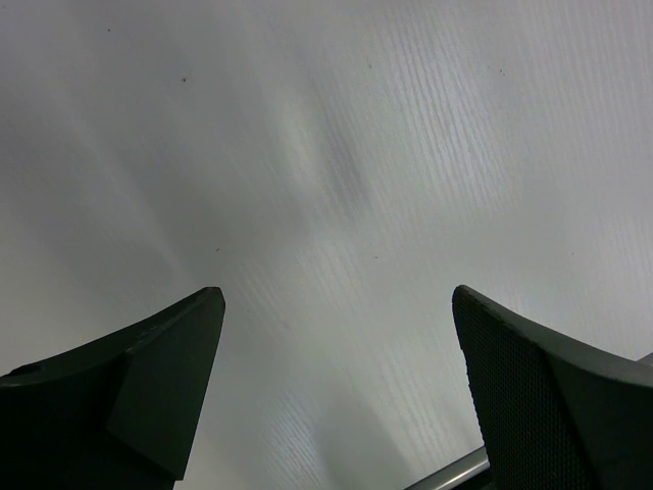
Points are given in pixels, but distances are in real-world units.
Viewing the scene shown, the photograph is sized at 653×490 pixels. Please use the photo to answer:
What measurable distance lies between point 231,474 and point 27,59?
0.246 meters

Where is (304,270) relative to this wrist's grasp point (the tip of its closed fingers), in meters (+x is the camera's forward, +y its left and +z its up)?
(0.067, 0.016, 0.006)

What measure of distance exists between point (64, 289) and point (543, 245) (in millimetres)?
267

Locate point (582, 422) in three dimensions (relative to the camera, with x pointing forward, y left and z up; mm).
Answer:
(69, -44, -31)

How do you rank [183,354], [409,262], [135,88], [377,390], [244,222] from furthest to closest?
[377,390], [409,262], [244,222], [135,88], [183,354]

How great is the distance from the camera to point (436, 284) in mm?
237

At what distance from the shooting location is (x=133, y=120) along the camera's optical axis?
17.6 cm

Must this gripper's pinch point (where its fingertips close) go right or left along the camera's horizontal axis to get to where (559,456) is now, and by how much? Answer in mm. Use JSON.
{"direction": "right", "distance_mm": 43}

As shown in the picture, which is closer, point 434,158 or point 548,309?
point 434,158

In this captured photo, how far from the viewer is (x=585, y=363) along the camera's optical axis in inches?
3.02

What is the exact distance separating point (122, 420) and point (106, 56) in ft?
0.501

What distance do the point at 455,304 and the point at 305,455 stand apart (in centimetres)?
17.1

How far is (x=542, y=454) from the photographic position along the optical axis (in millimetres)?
83

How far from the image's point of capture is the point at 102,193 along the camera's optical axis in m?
0.183

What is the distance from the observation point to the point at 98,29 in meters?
0.163

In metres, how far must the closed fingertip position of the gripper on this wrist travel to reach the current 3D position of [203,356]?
0.050

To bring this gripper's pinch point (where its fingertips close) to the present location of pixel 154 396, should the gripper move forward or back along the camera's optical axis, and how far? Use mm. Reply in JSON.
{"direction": "back", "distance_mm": 53}

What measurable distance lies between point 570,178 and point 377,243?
0.404 ft

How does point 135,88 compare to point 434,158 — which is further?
point 434,158

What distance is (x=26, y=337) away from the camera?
0.197 meters

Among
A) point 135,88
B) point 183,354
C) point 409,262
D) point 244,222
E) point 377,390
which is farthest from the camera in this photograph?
point 377,390

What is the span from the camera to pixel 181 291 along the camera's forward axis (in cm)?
20.6

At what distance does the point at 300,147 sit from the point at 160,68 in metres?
0.070

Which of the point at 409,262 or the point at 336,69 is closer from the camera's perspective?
the point at 336,69

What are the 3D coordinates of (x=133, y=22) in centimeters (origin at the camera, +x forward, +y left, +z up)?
(16.5, 8.3, 9.3)

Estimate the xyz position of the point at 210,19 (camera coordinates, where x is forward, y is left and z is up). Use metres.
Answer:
(0.170, 0.052, 0.097)

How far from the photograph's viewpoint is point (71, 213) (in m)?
0.183
